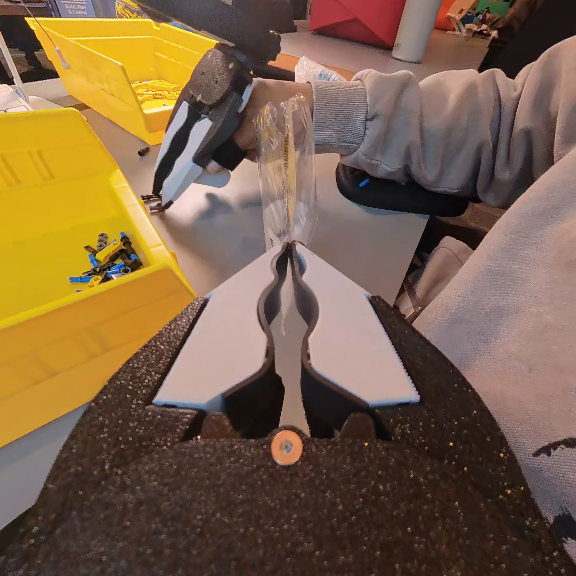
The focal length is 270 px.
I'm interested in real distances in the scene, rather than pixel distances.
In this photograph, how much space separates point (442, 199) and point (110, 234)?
0.393m

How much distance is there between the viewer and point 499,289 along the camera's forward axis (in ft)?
0.559

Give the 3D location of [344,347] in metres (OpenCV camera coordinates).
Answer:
(0.016, 0.016, 0.079)

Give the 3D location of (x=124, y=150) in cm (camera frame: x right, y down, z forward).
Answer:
(-23.4, -19.9, 39.0)

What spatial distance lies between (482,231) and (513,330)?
340 mm

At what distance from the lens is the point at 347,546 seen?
4.3 cm

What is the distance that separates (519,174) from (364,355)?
33.8cm

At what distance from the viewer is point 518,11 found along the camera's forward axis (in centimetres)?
236.1

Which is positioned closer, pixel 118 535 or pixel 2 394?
pixel 118 535

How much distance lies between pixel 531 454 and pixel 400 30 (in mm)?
999

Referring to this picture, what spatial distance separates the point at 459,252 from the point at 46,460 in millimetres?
364

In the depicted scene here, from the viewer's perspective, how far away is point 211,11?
20.2 cm

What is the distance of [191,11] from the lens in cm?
19.6

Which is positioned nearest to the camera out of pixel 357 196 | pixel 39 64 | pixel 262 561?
pixel 262 561

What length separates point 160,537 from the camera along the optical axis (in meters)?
0.044

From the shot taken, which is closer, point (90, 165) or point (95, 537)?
point (95, 537)

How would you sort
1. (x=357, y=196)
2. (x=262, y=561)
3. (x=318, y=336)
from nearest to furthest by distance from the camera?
(x=262, y=561) → (x=318, y=336) → (x=357, y=196)

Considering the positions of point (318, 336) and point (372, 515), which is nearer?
point (372, 515)

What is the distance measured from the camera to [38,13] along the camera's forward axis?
52.48 inches

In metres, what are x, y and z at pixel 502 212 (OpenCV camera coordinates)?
(0.435, -0.156, 0.536)

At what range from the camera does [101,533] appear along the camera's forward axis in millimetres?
45

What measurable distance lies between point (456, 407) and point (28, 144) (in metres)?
0.329

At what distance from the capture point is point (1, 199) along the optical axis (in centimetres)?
23.4
